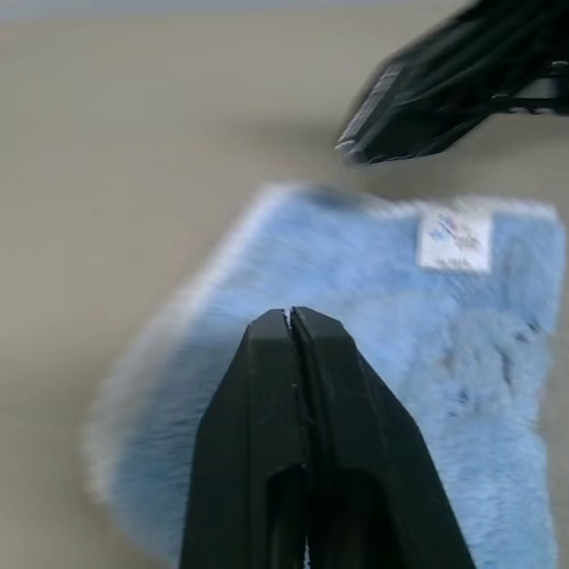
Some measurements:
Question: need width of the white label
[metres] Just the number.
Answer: 0.024

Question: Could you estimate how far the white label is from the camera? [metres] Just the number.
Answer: 0.158

